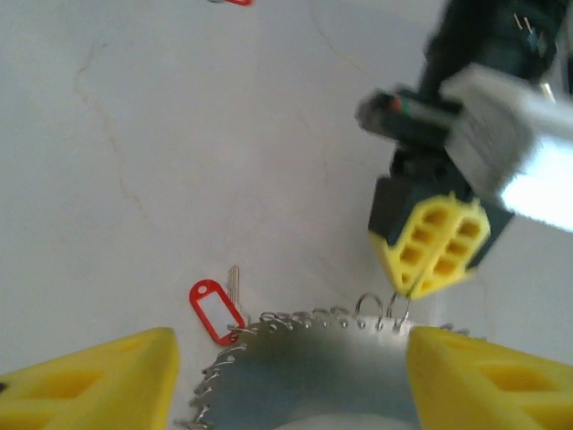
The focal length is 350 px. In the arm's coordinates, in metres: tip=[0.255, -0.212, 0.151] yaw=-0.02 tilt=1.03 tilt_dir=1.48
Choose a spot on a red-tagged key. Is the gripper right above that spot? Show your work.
Red-tagged key: at (209, 300)
Spot straight below the gripper: (267, 397)
Error right in the image: about -0.040 m
Error up in the image: about 0.056 m
Image right, in the arm's axes = (cos(yaw), sin(yaw)) = (cos(-0.02), sin(-0.02)) = (1.000, -0.020)
Image up, in the arm's axes = (-sin(yaw), cos(yaw)) = (0.020, 1.000)
Move = error right * image right + error up * image up = -0.040 * (1.000, -0.020) + 0.056 * (0.020, 1.000) = (-0.039, 0.057) m
Target = tip + move = (0.255, -0.212) + (-0.039, 0.057) = (0.216, -0.155) m
Distance to move = sqrt((-0.039)^2 + 0.057^2) = 0.069 m
Lined up (within 0.02 m)? 0.069 >= 0.02, so no
